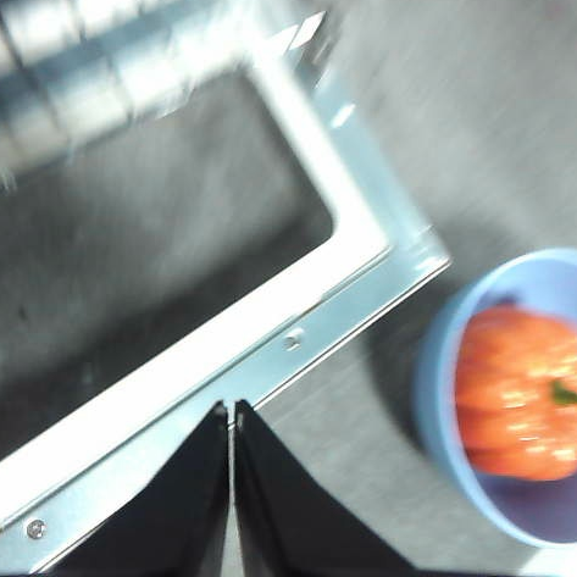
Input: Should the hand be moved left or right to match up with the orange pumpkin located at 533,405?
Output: right
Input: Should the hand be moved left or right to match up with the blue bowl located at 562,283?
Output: right
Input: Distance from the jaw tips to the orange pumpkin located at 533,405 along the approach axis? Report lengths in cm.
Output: 11.2 cm
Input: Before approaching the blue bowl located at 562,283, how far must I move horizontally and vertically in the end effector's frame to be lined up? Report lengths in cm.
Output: right by 17.0 cm; down by 3.0 cm
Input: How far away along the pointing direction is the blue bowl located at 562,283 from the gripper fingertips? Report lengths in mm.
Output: 166 mm
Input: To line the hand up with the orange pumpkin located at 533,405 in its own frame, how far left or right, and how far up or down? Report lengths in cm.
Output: right by 13.5 cm; down by 6.8 cm
